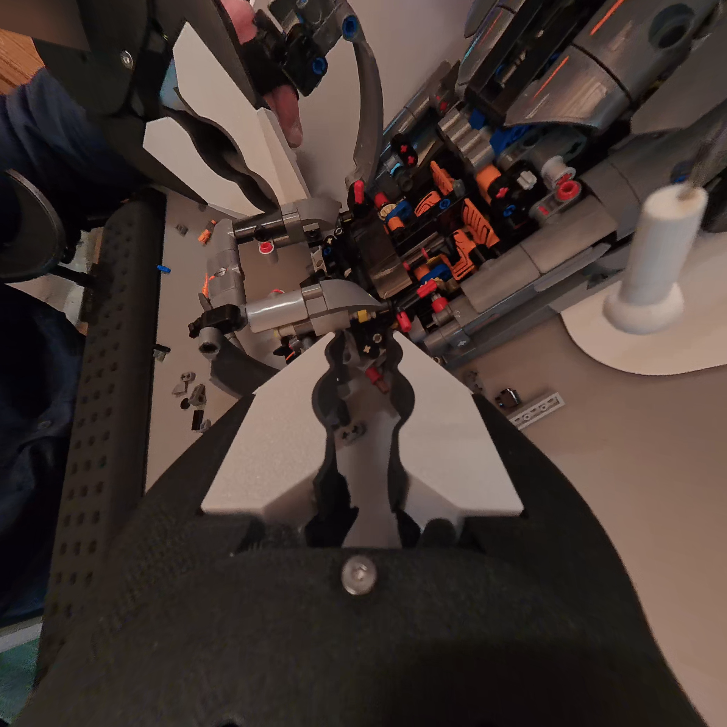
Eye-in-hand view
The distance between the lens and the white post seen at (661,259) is 4.2 centimeters.
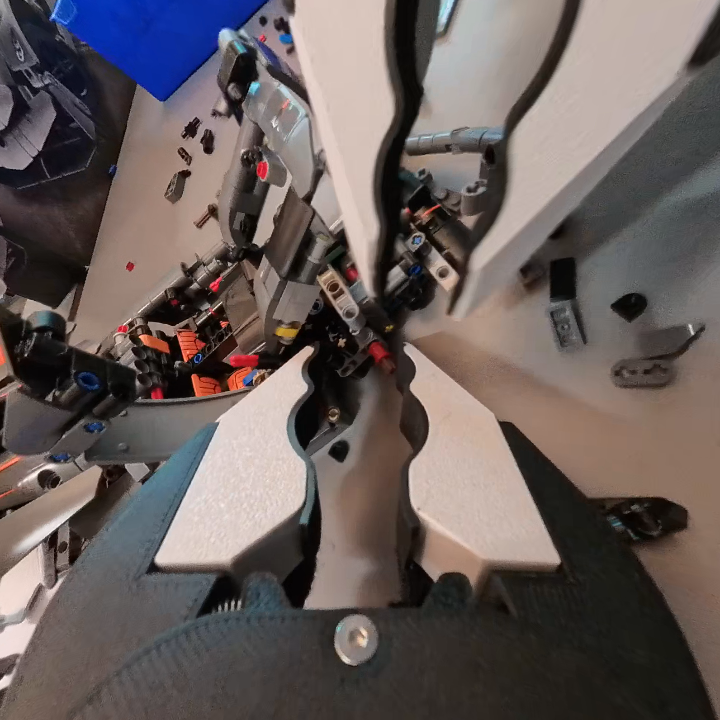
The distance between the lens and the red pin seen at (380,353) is 14.8 centimeters.
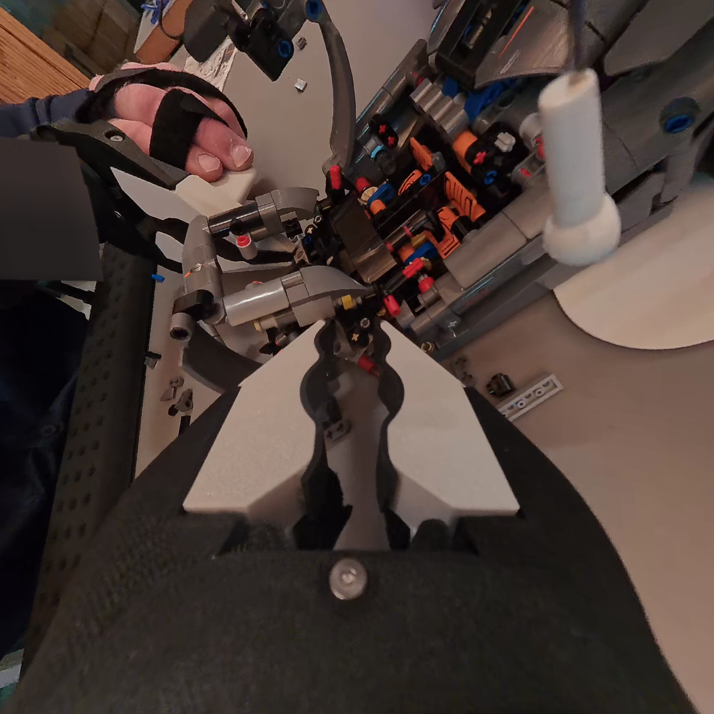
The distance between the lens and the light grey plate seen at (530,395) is 13.0 centimeters.
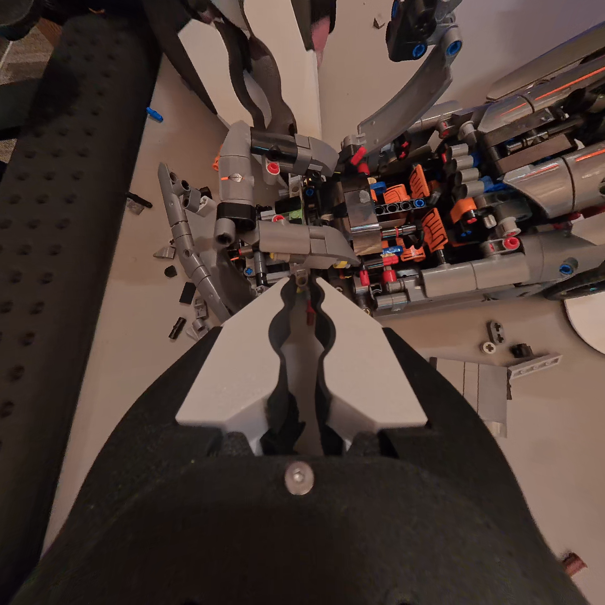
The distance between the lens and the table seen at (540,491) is 14.3 centimeters.
